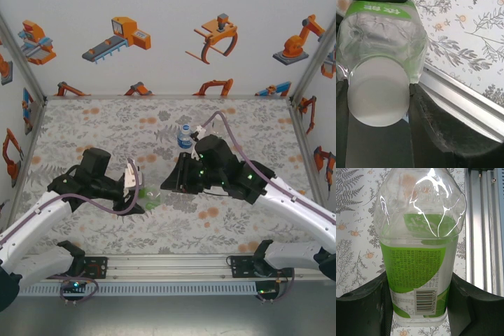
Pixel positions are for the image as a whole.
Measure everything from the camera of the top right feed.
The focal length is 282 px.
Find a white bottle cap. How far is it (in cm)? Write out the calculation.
Pixel: (378, 91)
Edges: (378, 57), (378, 126)
Span in the image = 126 - 57 = 69 px
Real span: about 3.8 cm
Distance = focal length * real span / span in the image = 282 * 3.8 / 69 = 15.5 cm
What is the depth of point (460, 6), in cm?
38.1
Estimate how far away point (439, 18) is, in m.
0.41
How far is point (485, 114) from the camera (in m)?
0.39
